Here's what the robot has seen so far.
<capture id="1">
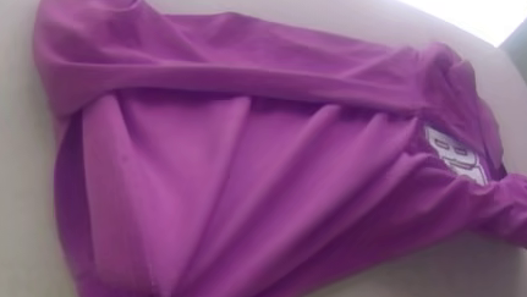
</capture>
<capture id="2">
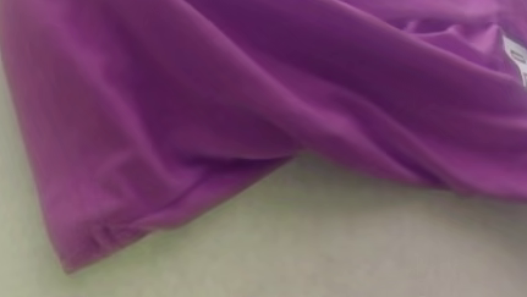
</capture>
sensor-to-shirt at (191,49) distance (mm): 158
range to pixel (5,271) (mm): 132
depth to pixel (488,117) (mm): 233
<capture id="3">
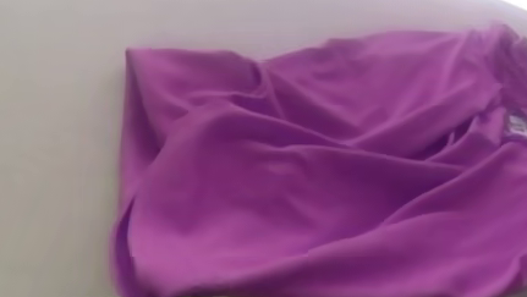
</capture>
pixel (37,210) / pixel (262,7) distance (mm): 281
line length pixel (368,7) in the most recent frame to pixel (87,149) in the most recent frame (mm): 361
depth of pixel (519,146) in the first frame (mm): 602
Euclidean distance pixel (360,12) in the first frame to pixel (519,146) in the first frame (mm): 335
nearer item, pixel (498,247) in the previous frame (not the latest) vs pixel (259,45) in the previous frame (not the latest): pixel (259,45) in the previous frame (not the latest)
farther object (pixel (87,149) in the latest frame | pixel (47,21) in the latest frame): pixel (47,21) in the latest frame
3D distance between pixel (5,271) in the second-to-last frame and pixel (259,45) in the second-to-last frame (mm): 143
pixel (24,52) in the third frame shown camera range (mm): 285
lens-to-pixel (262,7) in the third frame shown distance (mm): 396
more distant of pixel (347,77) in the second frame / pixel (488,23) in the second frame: pixel (488,23) in the second frame
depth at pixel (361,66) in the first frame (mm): 426
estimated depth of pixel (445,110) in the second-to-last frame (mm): 224
